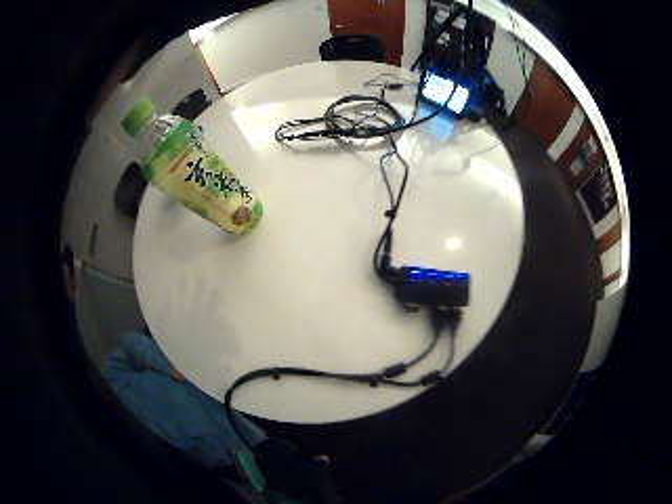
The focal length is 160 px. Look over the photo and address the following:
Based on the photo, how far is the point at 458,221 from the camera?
0.625 ft

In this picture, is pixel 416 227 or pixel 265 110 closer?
pixel 416 227

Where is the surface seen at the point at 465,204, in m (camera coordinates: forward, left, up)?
(0.196, -0.187, 0.057)

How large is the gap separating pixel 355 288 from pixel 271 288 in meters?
0.106

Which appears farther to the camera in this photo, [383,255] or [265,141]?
[265,141]

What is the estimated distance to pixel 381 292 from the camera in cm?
17.5

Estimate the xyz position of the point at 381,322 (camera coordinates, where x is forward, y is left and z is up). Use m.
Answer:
(0.165, -0.045, -0.090)

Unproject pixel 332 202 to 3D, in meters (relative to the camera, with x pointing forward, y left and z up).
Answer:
(0.214, 0.011, 0.055)

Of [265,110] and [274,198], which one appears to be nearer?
[274,198]

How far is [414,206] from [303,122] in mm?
276

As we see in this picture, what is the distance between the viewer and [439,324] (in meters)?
0.156

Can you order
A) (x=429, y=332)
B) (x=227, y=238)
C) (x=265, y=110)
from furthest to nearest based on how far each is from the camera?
(x=265, y=110), (x=227, y=238), (x=429, y=332)

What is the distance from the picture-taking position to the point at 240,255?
0.207 metres

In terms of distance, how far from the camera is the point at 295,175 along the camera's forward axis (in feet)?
0.780

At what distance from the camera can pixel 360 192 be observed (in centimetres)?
21.5

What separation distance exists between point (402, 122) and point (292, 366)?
41.9cm

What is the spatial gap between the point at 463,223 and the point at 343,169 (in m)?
0.195

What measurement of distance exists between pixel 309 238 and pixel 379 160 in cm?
16.1

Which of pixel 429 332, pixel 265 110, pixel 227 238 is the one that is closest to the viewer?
pixel 429 332

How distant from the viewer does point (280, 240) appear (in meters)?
0.206

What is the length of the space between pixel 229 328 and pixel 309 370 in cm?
12.7

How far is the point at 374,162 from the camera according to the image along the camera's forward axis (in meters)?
0.227

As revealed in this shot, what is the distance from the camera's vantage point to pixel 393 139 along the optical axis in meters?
0.240
